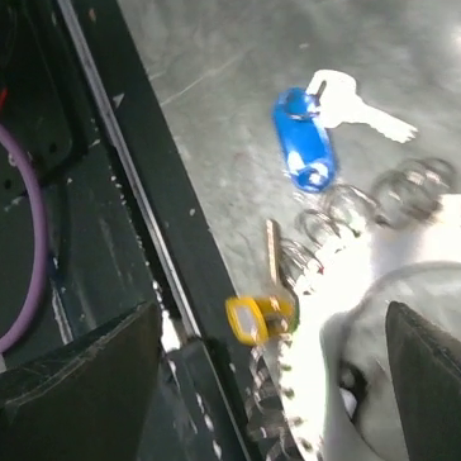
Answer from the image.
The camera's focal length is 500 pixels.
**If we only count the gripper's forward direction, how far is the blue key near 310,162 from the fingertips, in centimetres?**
9.2 centimetres

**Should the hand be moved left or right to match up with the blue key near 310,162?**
right

